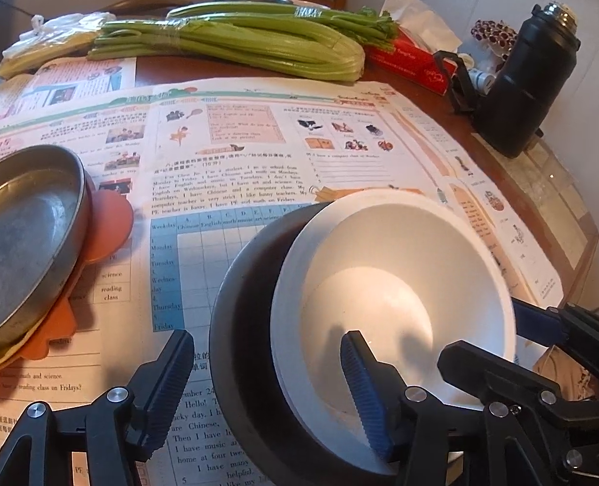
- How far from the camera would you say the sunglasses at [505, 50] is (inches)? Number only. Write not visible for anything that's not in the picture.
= not visible
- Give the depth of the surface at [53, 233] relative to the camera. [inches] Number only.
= 4.7
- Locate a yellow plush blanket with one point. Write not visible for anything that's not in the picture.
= not visible
